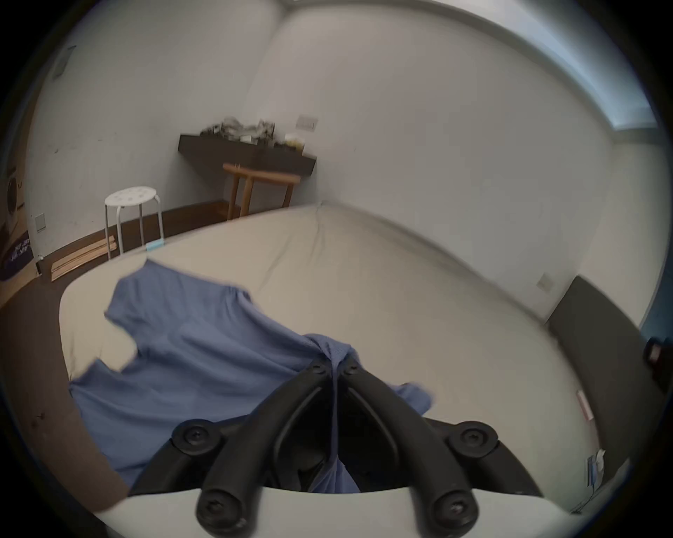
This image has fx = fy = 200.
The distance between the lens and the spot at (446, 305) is 61.5 cm.
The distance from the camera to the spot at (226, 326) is 24.7 cm.
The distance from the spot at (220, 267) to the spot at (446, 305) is 68.2 cm.
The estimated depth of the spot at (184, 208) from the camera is 140.6 cm.
